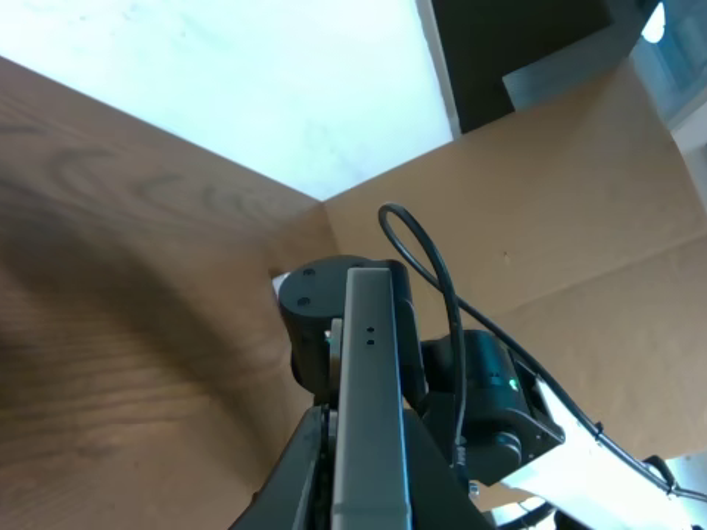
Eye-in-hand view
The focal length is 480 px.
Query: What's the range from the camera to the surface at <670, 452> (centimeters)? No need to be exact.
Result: About 90 cm.
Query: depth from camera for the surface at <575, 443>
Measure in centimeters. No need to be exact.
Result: About 28 cm.
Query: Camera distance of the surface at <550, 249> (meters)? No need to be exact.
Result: About 1.02 m.
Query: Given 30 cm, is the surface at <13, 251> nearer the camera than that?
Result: No.
